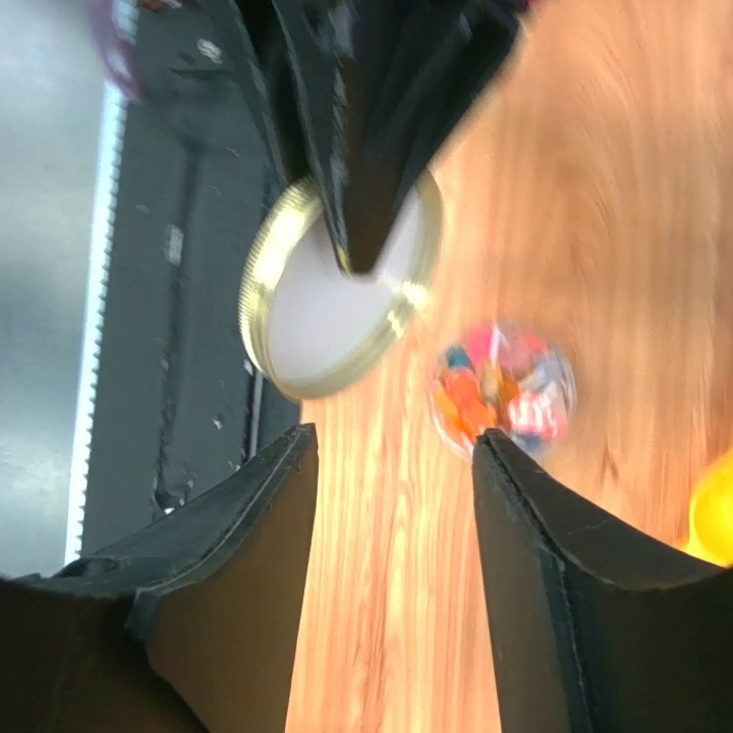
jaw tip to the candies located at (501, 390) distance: 9.6 inches
